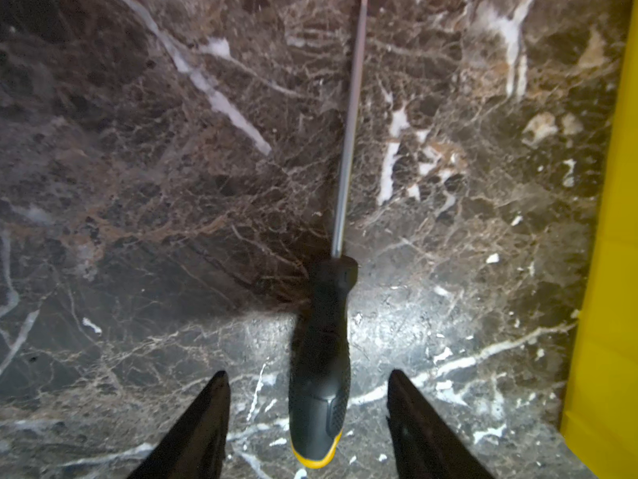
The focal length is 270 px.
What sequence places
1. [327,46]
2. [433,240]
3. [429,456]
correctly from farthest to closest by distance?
[433,240], [327,46], [429,456]

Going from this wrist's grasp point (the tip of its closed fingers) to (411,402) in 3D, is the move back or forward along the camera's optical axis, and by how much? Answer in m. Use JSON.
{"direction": "back", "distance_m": 0.017}

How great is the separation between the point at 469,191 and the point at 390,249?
0.04 meters

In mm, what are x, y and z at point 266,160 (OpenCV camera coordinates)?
(-23, -32, 114)

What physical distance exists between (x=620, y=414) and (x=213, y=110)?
21.7 centimetres

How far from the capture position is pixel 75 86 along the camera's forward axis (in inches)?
3.94

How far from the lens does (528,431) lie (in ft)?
0.52

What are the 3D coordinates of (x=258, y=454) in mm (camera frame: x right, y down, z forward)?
(-32, 104, 141)

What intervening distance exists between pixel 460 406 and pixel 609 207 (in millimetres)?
115

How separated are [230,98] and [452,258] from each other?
120 mm

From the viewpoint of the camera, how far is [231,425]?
0.14 meters

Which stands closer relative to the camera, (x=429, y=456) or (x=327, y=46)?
(x=429, y=456)

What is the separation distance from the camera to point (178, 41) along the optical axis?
10.1 cm

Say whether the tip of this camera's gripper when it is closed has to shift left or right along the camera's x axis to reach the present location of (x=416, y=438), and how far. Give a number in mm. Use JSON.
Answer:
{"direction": "right", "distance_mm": 30}

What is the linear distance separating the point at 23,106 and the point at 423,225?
17.2cm

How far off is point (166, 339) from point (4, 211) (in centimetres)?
8.2

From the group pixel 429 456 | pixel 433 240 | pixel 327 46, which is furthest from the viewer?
pixel 433 240

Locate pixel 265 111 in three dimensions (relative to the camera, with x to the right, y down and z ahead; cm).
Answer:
(-2.2, -5.0, 11.0)

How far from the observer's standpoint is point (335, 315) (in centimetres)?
10.8

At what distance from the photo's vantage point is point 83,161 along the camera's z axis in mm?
105

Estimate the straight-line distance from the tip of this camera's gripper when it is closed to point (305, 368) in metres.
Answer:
0.01

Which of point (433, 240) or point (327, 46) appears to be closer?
point (327, 46)

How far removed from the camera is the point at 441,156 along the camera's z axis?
122mm

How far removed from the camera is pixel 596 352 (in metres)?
0.14

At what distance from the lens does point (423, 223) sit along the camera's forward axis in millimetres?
127

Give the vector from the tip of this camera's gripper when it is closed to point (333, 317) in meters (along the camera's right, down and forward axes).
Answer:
(0.010, -0.020, 0.013)

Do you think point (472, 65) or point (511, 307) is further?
point (511, 307)
